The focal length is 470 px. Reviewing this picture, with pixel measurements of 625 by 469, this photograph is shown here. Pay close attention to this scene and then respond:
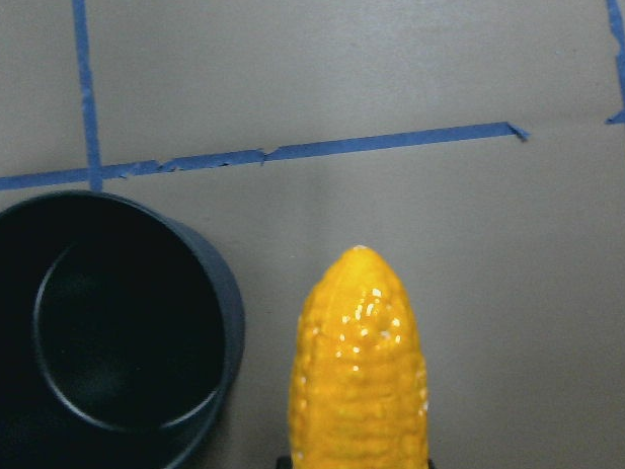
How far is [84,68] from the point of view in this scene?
1.174 ft

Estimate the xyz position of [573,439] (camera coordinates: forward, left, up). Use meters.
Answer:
(0.335, -0.188, -0.147)

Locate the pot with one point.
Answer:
(99, 334)

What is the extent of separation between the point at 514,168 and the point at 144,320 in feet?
0.970

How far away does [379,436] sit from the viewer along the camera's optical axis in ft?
0.548

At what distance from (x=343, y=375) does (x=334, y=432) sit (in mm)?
21

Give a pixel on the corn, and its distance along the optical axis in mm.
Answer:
[362, 375], 168 mm

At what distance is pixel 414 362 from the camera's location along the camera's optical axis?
0.177m

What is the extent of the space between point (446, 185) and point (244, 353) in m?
0.193

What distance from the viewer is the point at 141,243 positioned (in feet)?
1.144

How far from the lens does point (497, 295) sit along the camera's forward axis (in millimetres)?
341

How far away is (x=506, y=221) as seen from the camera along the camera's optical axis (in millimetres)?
343

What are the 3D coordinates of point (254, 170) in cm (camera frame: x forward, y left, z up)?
(35.1, 4.3, 4.8)

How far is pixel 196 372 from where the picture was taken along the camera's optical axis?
345 millimetres

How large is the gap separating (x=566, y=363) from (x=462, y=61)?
0.767 ft

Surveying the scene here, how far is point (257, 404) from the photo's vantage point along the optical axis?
0.345m
